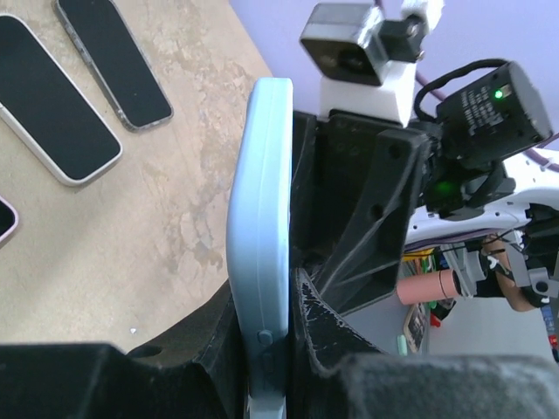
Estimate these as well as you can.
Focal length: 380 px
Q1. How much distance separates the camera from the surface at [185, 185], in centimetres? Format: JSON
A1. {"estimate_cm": 46.0}

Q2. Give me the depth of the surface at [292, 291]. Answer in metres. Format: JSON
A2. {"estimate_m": 0.112}

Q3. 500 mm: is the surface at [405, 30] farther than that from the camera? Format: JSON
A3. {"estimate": false}

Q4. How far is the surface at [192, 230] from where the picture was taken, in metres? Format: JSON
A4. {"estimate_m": 0.451}

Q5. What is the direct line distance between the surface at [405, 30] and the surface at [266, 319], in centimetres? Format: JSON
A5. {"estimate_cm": 16.5}

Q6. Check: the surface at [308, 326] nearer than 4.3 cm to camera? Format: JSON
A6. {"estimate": false}

